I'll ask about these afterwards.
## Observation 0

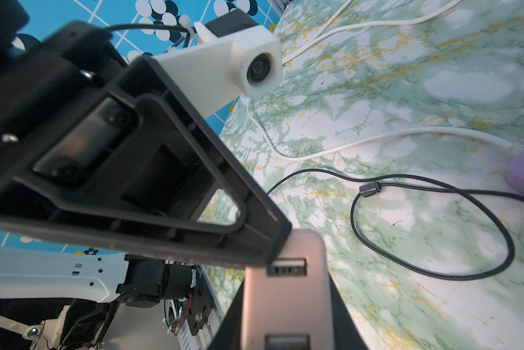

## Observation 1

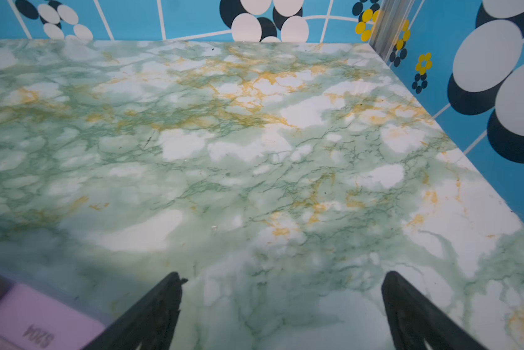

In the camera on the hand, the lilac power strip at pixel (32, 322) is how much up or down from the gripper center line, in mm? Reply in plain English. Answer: To bring the jaws onto the lilac power strip at pixel (32, 322) vertically in the wrist view, the gripper should travel 9mm down.
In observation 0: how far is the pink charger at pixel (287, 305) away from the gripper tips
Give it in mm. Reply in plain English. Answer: The straight-line distance between the gripper tips and the pink charger at pixel (287, 305) is 39mm.
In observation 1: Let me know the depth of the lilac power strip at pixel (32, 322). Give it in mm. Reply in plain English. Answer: The estimated depth of the lilac power strip at pixel (32, 322) from the camera is 91mm.
